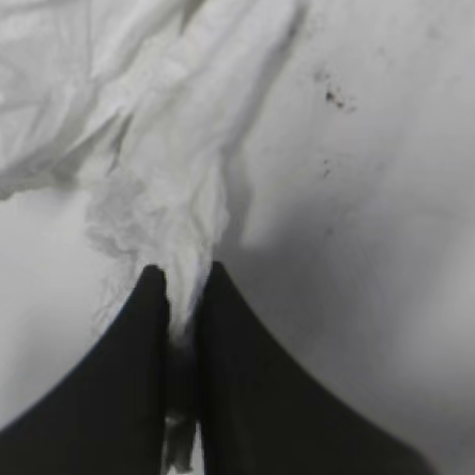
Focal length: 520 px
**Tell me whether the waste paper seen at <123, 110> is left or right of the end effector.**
Left

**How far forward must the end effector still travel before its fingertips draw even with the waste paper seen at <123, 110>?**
Approximately 1.4 cm

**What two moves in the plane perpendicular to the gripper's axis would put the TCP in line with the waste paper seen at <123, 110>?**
Left: 1.3 cm, up: 4.3 cm

